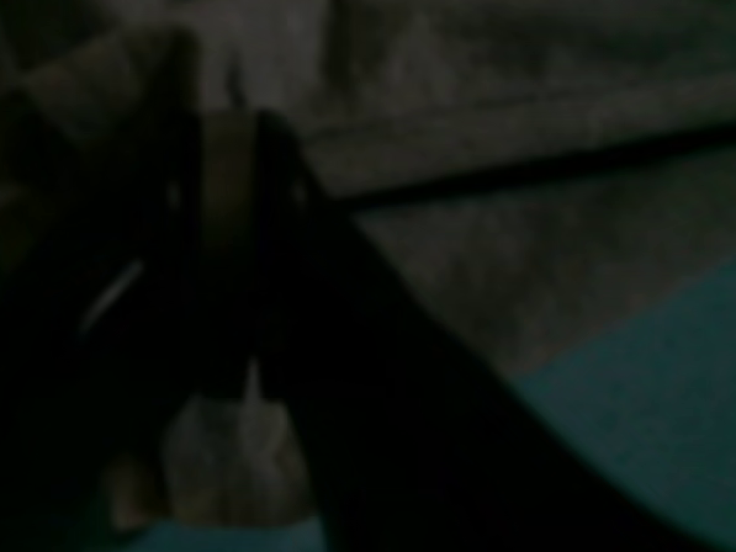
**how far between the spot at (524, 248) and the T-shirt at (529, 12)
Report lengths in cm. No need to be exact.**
5cm

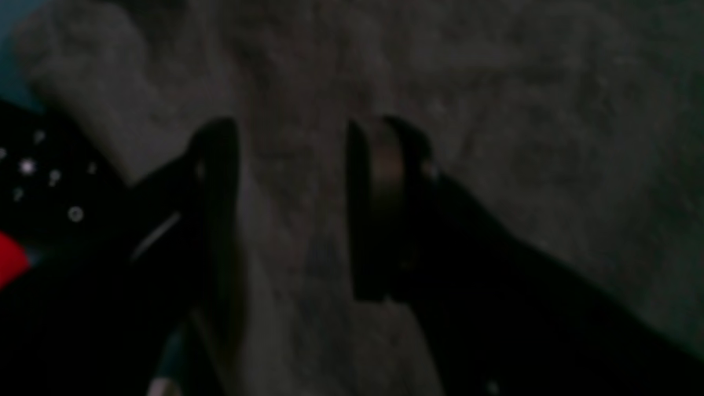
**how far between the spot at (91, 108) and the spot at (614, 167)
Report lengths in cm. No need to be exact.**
19cm

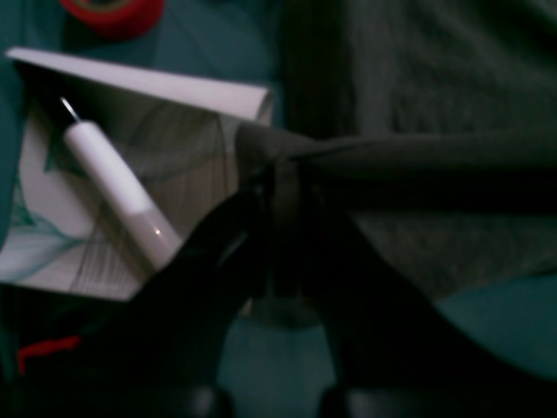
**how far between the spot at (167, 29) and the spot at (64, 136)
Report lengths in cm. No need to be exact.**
8cm

